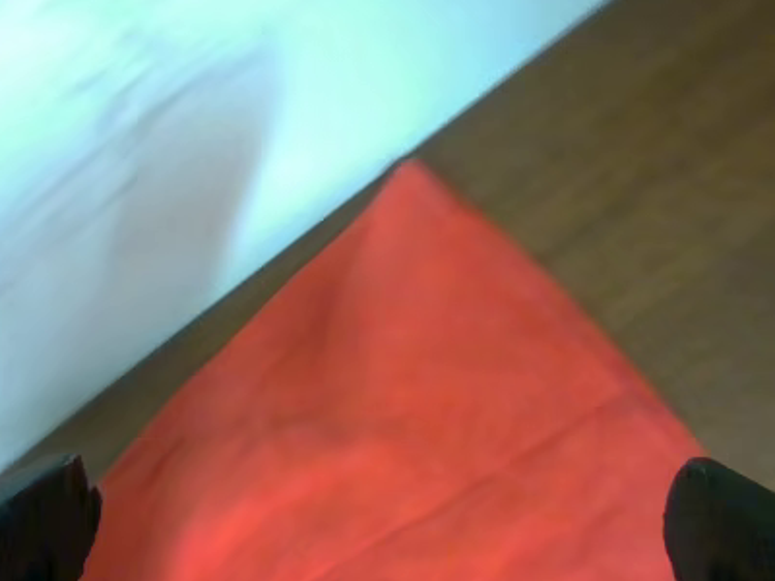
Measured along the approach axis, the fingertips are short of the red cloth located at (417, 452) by 6.5 in.
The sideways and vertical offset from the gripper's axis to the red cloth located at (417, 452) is 0.7 in right and 5.5 in down.
